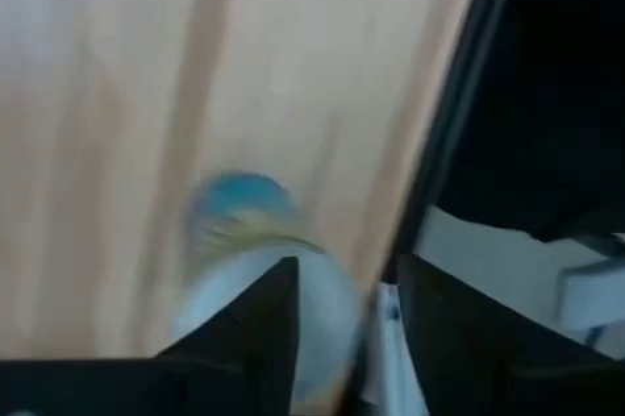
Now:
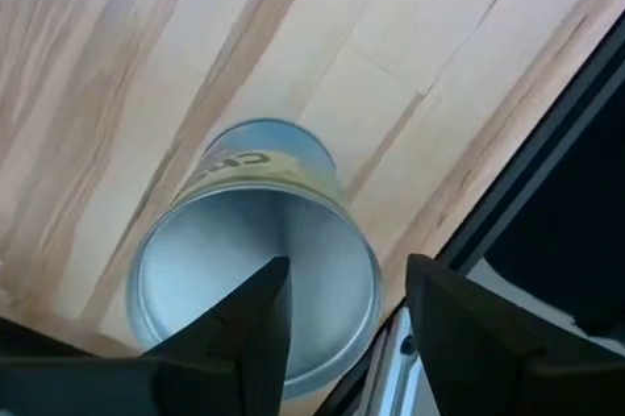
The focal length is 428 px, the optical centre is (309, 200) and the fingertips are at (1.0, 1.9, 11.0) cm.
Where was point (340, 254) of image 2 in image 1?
[323, 275]
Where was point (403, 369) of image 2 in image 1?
[396, 338]
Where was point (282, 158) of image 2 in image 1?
[250, 216]
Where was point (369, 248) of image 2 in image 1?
[341, 264]
